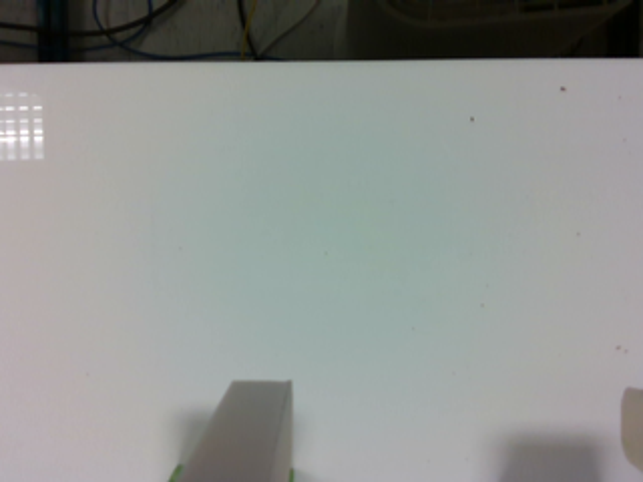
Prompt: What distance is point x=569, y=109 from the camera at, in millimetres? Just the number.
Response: 309

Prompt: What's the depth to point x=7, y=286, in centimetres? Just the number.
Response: 31.1

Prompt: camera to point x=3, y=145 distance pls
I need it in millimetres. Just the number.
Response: 309

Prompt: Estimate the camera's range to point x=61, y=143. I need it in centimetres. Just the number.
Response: 30.9

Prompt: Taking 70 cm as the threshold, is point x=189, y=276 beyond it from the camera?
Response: No.

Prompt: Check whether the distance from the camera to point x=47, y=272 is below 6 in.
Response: No.

